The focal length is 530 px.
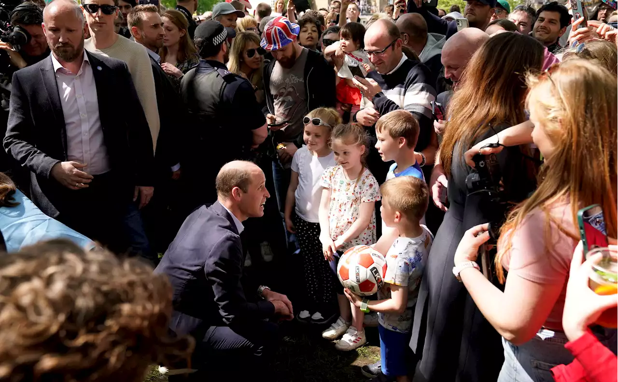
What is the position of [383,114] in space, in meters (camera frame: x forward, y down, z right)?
(3.85, -0.56, 0.54)

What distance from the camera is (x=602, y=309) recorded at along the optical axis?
1353mm

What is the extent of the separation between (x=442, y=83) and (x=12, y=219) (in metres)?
3.26

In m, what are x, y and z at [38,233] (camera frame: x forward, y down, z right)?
(2.62, 0.21, -1.34)

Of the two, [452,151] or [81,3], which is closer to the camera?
[452,151]

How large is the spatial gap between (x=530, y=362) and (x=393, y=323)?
1.34 meters

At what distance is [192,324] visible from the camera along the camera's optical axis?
2859 millimetres

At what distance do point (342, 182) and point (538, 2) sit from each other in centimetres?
1837

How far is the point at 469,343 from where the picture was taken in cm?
237

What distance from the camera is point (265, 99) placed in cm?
543

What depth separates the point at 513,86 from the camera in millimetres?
2266

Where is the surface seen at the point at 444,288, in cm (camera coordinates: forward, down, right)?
(243, 45, 63)

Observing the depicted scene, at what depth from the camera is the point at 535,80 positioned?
177 cm

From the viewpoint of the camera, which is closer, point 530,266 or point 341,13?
point 530,266

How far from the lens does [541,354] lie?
1.77 meters

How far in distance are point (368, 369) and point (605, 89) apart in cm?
246

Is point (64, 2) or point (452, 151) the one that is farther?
point (64, 2)

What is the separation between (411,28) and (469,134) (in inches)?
127

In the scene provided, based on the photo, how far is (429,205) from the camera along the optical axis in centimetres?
406

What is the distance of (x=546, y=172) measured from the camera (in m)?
1.72

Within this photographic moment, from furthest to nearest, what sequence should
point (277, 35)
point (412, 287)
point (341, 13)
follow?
point (341, 13), point (277, 35), point (412, 287)

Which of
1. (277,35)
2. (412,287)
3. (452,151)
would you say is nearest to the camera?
(452,151)

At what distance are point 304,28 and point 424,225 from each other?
12.9 feet
